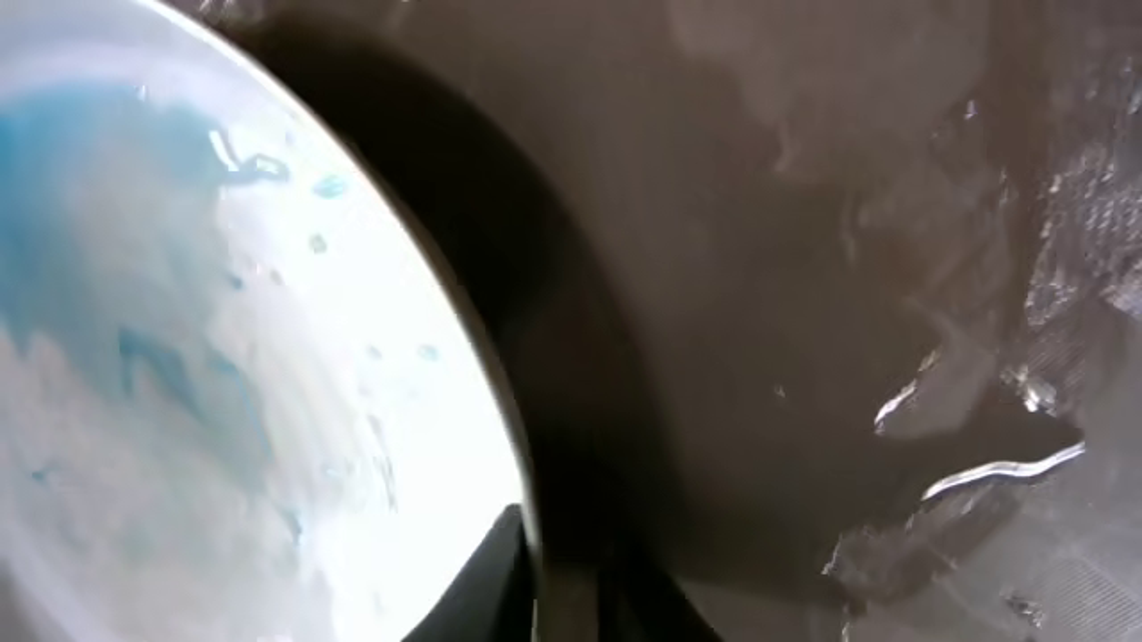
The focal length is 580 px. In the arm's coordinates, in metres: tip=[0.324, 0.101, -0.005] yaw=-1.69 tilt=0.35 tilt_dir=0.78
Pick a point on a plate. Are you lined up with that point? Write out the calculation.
Plate: at (216, 357)
Going straight down, the gripper lands at: (571, 518)
Offset right in the picture ≈ -0.069 m
Offset up in the picture ≈ 0.024 m
Picture right, in the arm's axes = (cos(yaw), sin(yaw)) = (cos(-1.69), sin(-1.69)) = (-0.119, -0.993)
Picture up, in the arm's axes = (-sin(yaw), cos(yaw)) = (0.993, -0.119)
Move = offset right × picture right + offset up × picture up = -0.069 × (-0.119, -0.993) + 0.024 × (0.993, -0.119) = (0.032, 0.066) m
Target = tip + move = (0.324, 0.101) + (0.032, 0.066) = (0.356, 0.167) m
Length of the move = √(0.032² + 0.066²) = 0.073 m
Lined up (within 0.02 m)? 0.073 ≥ 0.02, so no
